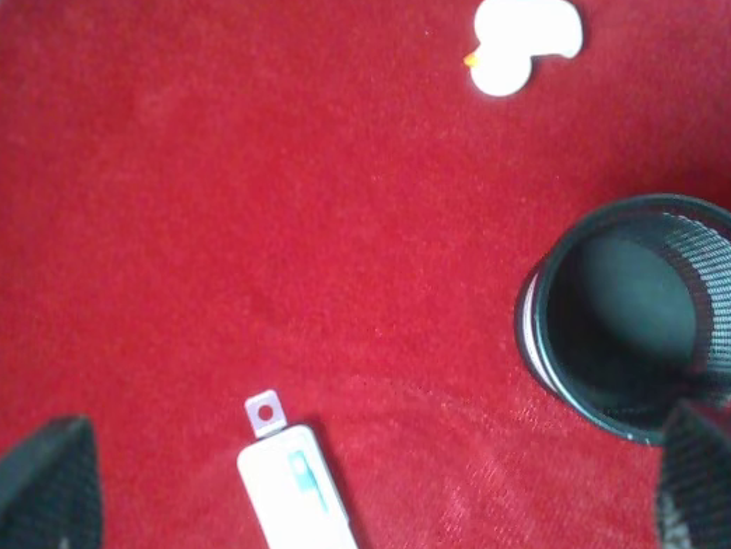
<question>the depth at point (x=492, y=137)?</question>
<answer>Around 16.0 inches</answer>
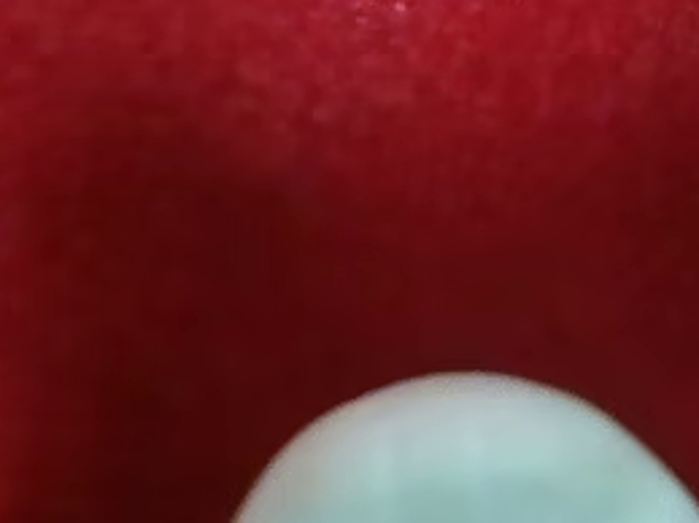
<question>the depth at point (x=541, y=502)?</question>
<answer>Around 4.4 inches</answer>
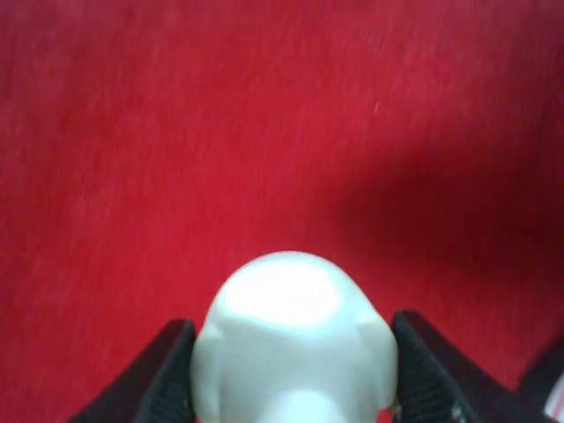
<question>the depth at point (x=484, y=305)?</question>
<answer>Around 9.0 inches</answer>
